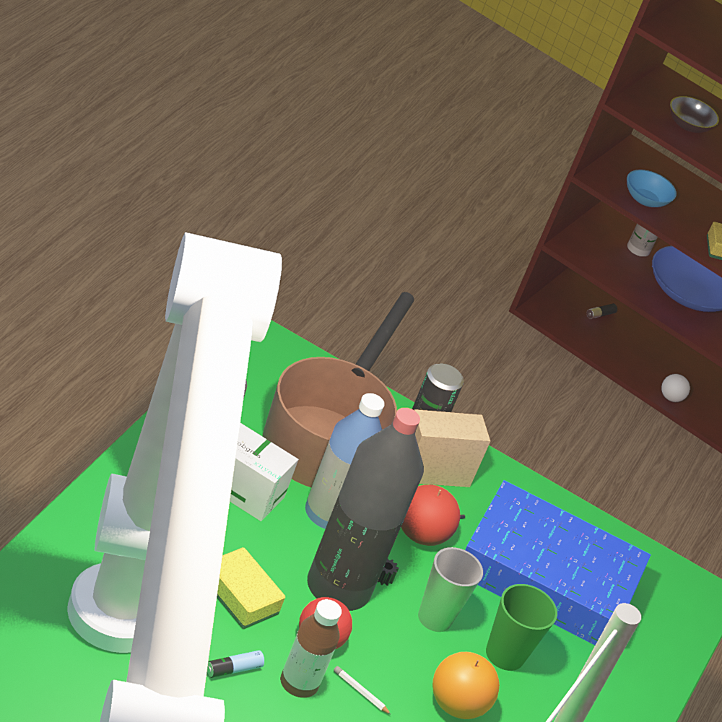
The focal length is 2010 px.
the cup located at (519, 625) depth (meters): 2.5
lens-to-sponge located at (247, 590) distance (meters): 2.5
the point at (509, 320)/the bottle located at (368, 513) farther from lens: point at (509, 320)
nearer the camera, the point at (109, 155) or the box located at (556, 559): box located at (556, 559)
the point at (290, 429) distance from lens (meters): 2.7
